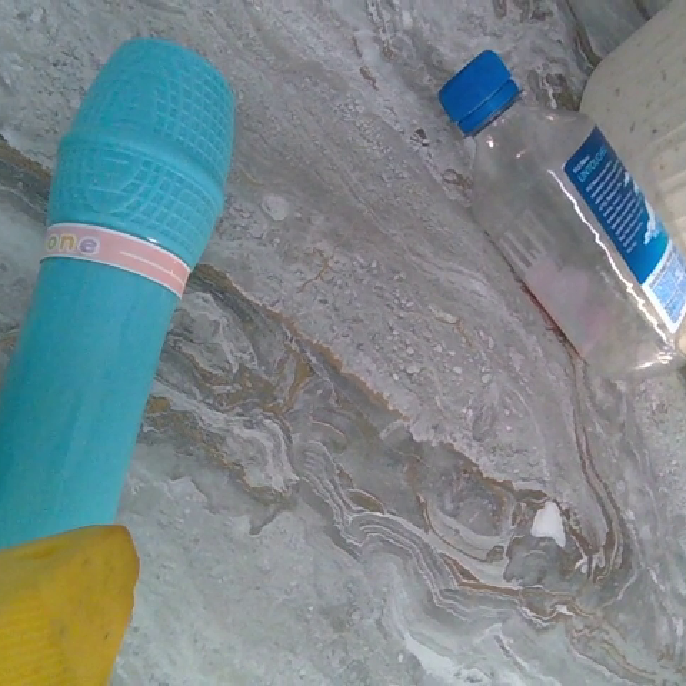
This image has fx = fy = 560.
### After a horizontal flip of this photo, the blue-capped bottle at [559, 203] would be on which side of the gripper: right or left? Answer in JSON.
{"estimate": "left"}

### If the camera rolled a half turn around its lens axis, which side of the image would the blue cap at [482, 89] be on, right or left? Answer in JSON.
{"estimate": "left"}

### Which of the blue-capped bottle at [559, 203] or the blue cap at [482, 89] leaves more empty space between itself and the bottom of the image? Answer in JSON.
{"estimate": "the blue cap"}

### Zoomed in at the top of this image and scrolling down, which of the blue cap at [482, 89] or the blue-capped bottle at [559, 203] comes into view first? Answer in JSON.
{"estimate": "the blue cap"}

